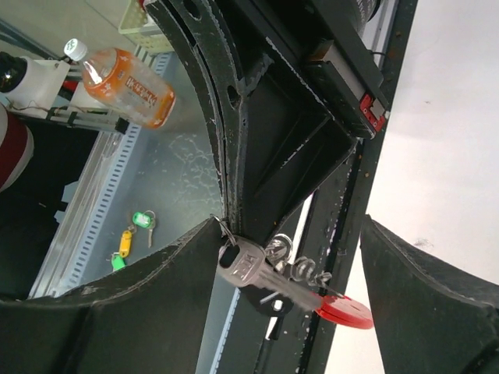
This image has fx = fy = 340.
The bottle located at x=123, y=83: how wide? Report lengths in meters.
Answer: around 0.097 m
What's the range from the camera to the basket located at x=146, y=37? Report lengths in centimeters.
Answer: around 69.5 cm
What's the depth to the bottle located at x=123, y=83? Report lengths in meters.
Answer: around 0.569 m
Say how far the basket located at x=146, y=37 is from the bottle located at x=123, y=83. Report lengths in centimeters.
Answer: around 18.7 cm
